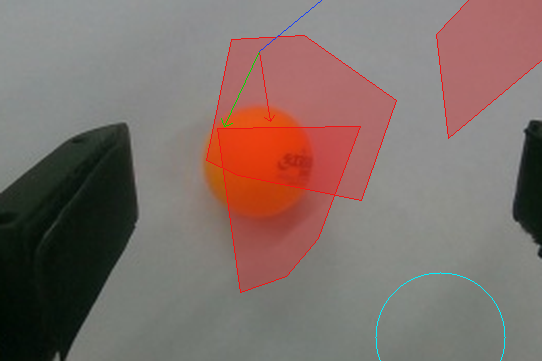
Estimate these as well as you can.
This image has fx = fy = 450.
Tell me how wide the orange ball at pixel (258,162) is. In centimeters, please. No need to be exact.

Looks like 4 cm.

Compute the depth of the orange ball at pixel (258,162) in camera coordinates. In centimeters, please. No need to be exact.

Maybe 15 cm.

